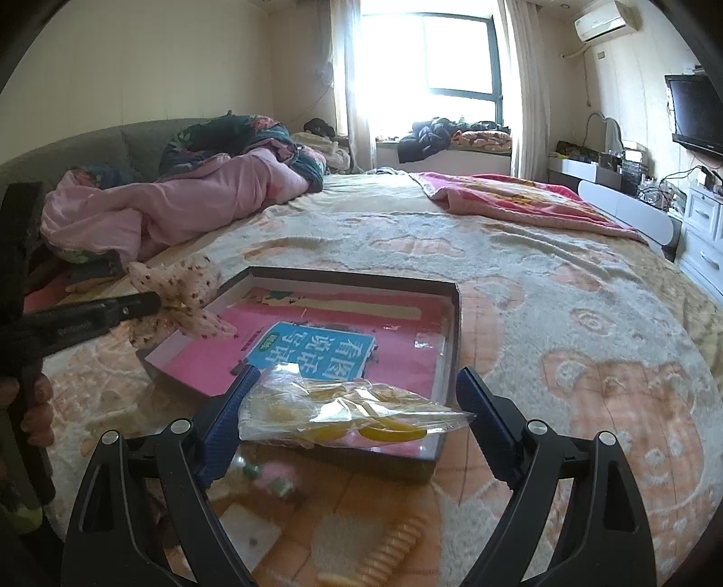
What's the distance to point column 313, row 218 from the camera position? 0.726 meters
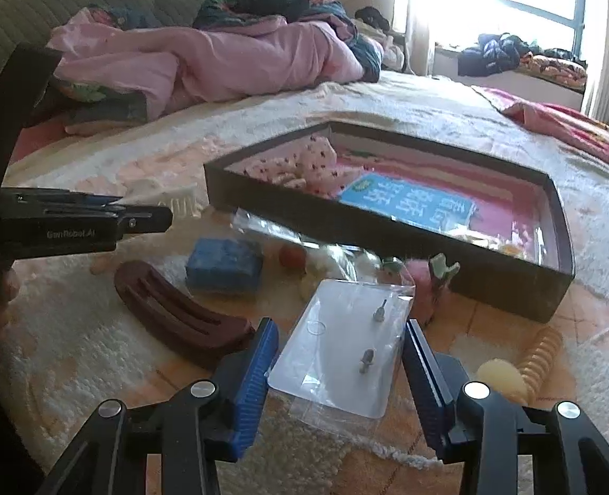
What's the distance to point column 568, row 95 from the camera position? 1.782 meters
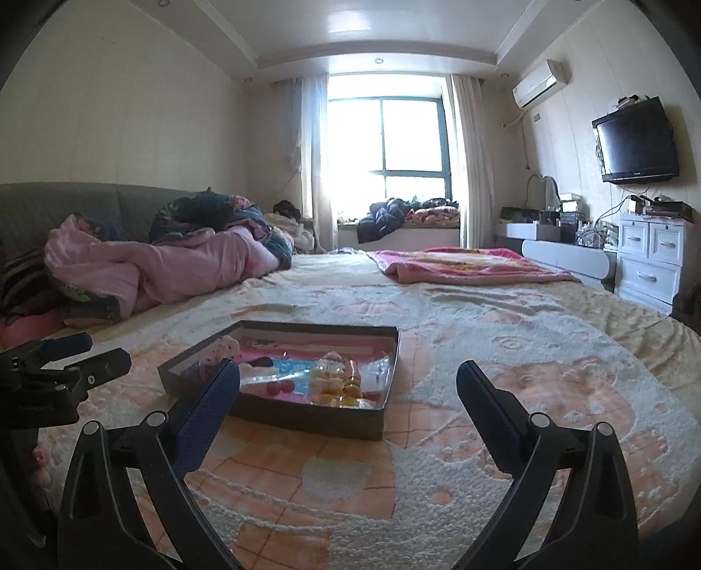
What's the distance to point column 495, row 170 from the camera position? 2.546 meters
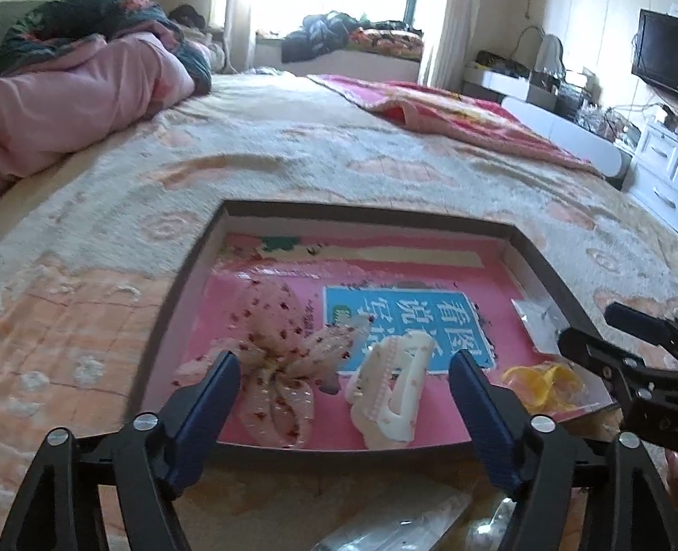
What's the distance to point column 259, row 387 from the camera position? 0.156 meters
